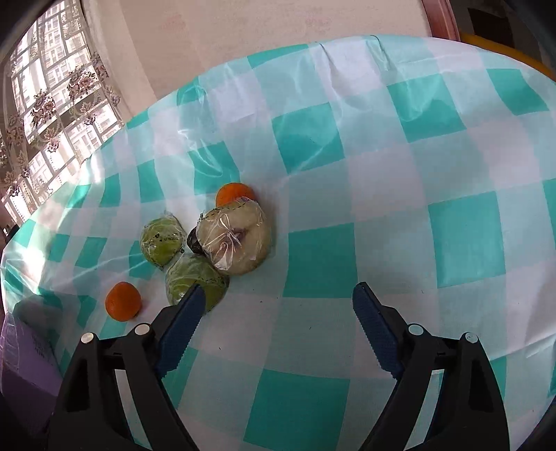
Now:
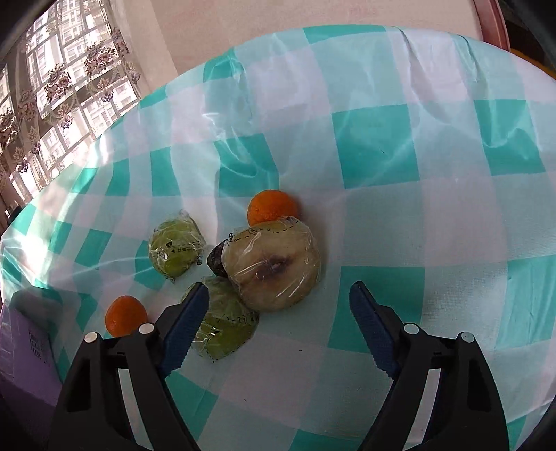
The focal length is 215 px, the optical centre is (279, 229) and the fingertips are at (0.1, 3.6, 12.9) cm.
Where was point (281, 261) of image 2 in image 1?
[240, 231]
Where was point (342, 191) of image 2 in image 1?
[285, 177]
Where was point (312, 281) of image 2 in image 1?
[266, 246]
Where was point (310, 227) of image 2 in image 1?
[260, 204]
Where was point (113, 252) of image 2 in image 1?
[109, 252]
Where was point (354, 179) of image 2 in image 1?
[294, 166]
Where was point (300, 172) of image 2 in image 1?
[254, 168]
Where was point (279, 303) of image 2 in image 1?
[242, 266]
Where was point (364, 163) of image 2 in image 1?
[300, 153]
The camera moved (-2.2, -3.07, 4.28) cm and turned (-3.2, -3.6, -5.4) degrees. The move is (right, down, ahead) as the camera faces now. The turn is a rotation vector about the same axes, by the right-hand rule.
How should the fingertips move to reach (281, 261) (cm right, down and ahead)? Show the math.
Match in image 1: (240, 231)
Lens distortion: small
With the camera's turn undone = (240, 231) rotated by (3.2, 3.6, 5.4) degrees = (254, 216)
Disparity in y = 216 - 261 = -45 px
Pixels from centre = 216 - 229 = -13 px
Depth = (focal length * move down - pixels from centre * move ahead) / disparity = (215 * (-3.07) - (-13) * 4.28) / (-45) = (-660.05 - (-55.64)) / (-45) = -604.41 / (-45) = 13.4 cm
Right of the camera = (x - centre x) * depth / focal length = (281 - 279) * 13.4 / 215 = 0.1 cm
Down from the camera = (y - centre y) * depth / focal length = (261 - 229) * 13.4 / 215 = 2.0 cm
Offset = (right, down, depth) - fingertips = (0.1, 2.0, 13.4) - (0.1, 3.6, 12.9) = (0.0, -1.6, 0.5) cm
Would closing now pinch that exact spot? maybe
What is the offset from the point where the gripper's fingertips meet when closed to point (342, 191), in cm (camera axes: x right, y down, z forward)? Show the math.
Match in image 1: (285, 177)
Lens distortion: small
With the camera's turn undone = (285, 177) rotated by (3.2, 3.6, 5.4) degrees = (304, 165)
Disparity in x = 304 - 342 = -38 px
Pixels from centre = 304 - 279 = 25 px
Depth = (focal length * move right - pixels from centre * move ahead) / disparity = (215 * (-2.2) - 25 * 4.28) / (-38) = (-473 - 107) / (-38) = -580 / (-38) = 15.3 cm
Right of the camera ~ 4.7 cm
Down from the camera ~ -2.8 cm
Offset = (right, down, depth) - fingertips = (4.7, -2.8, 15.3) - (0.1, 3.6, 12.9) = (4.6, -6.4, 2.4) cm
Would closing now pinch that exact spot? no
